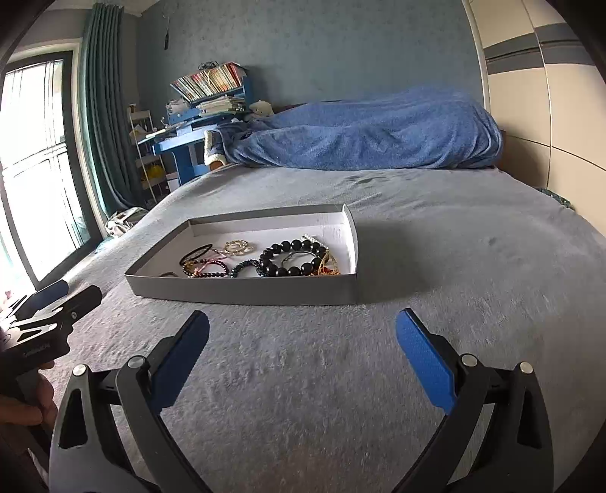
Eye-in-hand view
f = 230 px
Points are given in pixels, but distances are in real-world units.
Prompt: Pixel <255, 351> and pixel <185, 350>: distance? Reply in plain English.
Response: Pixel <255, 351> and pixel <185, 350> sit about 10.8 centimeters from each other.

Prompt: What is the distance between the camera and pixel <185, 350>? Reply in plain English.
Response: By my estimate, pixel <185, 350> is 8.3 centimeters from the camera.

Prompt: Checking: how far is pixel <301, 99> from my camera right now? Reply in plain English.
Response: The estimated depth of pixel <301, 99> from the camera is 150.2 centimeters.

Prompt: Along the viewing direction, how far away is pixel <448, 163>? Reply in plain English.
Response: The range from the camera to pixel <448, 163> is 74.1 centimeters.

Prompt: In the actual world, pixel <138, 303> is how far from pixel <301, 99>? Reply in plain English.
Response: The distance from pixel <138, 303> to pixel <301, 99> is 174.4 centimeters.

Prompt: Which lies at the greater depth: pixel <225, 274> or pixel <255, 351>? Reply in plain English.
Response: Between pixel <225, 274> and pixel <255, 351>, the object deeper in the scene is pixel <225, 274>.

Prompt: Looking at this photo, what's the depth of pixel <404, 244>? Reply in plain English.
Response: Pixel <404, 244> appears at a camera distance of 30.8 centimeters.

